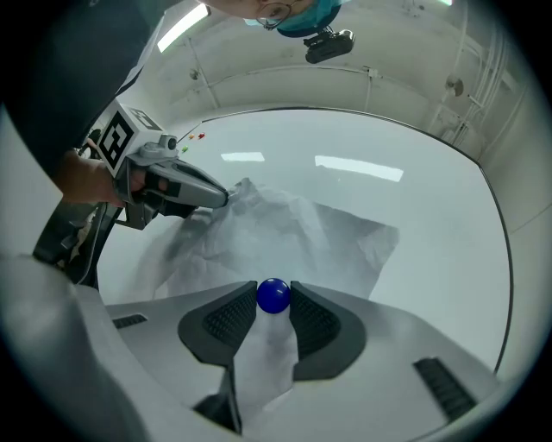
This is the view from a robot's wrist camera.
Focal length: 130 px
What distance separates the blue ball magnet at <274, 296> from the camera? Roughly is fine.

about 11 cm

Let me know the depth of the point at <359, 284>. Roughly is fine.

about 12 cm

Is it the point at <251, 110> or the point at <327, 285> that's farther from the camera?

the point at <251, 110>

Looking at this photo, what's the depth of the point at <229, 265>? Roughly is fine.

about 16 cm

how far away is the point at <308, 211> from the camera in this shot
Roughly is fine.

about 16 cm

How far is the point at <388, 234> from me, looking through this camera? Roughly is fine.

about 13 cm

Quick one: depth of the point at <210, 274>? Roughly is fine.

about 16 cm

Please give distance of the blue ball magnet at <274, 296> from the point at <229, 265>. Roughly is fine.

about 8 cm

